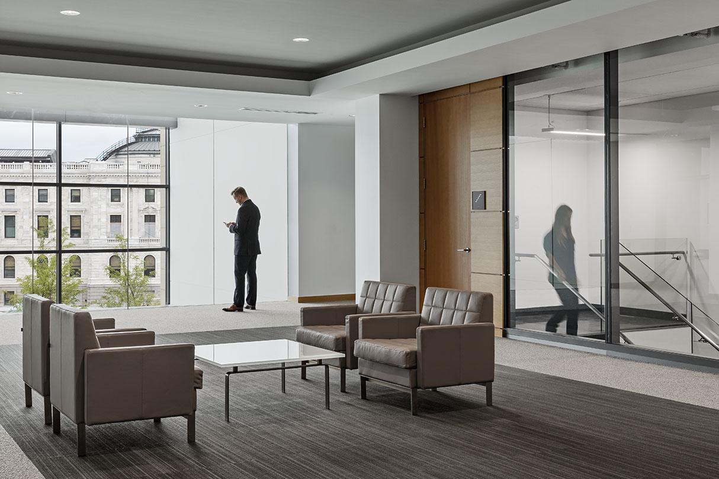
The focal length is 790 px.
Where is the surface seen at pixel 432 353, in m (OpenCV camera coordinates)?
(0.51, 0.79, 5.54)

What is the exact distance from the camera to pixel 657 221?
290 inches

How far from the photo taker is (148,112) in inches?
453

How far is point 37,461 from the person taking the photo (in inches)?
173

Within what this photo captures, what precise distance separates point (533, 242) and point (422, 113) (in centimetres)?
254

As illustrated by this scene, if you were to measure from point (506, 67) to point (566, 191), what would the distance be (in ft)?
4.79

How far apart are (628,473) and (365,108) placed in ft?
23.1

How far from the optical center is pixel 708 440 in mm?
4812

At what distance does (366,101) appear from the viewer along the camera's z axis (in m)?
10.4

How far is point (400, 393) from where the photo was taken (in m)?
6.26

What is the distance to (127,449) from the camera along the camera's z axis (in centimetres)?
469

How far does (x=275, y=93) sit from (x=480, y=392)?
5279 millimetres

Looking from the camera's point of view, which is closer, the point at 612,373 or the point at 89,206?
the point at 612,373

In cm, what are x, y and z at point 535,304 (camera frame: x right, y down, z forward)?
(195, 72, 877)

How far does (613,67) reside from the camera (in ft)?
25.3

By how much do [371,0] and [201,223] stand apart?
730 cm

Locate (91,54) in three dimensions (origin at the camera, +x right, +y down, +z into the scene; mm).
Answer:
(-3035, -2089, 8984)

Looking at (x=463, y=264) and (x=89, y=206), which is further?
(x=89, y=206)

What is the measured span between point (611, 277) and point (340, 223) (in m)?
6.57

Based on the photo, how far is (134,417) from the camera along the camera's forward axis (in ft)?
15.2

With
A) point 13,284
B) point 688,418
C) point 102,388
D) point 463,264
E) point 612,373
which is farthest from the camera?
point 13,284

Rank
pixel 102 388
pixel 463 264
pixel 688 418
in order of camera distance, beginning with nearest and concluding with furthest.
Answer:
pixel 102 388 → pixel 688 418 → pixel 463 264
